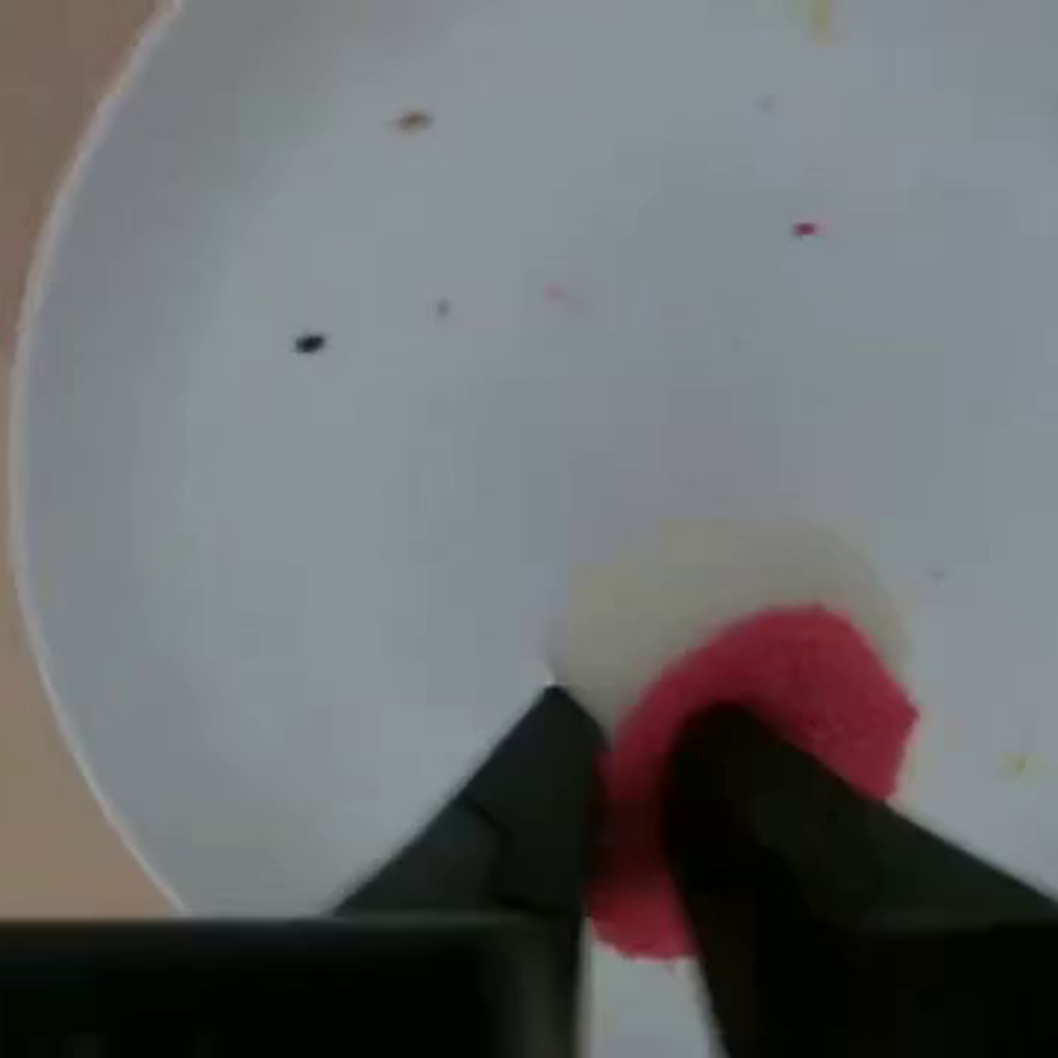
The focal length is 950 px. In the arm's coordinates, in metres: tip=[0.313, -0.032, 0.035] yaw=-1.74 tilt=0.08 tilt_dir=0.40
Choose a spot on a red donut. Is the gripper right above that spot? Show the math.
Red donut: at (827, 680)
Where the gripper would land: (605, 595)
Offset right in the picture ~ 0.025 m
Offset up in the picture ~ -0.001 m
Picture right, in the arm's axes = (cos(yaw), sin(yaw)) = (cos(-1.74), sin(-1.74)) = (-0.168, -0.986)
Picture up, in the arm's axes = (-sin(yaw), cos(yaw)) = (0.986, -0.168)
Move = offset right * picture right + offset up * picture up = 0.025 * (-0.168, -0.986) + (-0.001) * (0.986, -0.168) = (-0.005, -0.024) m
Goal = tip + move = (0.313, -0.032) + (-0.005, -0.024) = (0.308, -0.056) m
Distance to move = sqrt((-0.005)**2 + (-0.024)**2) = 0.025 m
Lined up (within 0.02 m)? 0.025 >= 0.02, so no
